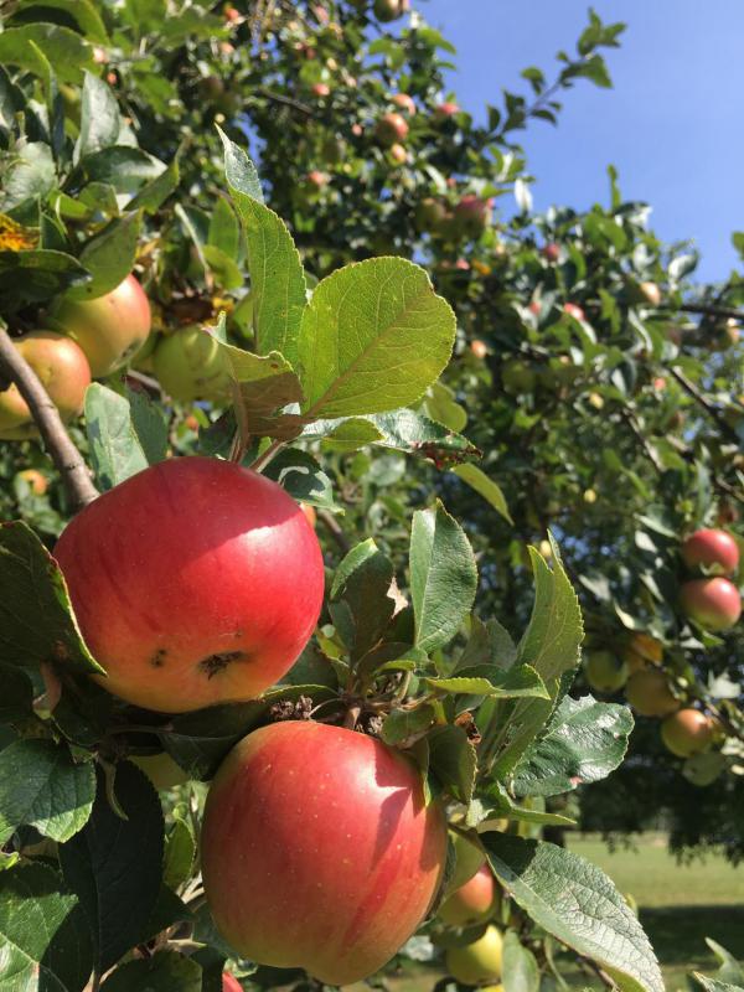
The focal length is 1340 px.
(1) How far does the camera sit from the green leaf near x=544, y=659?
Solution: 388 millimeters
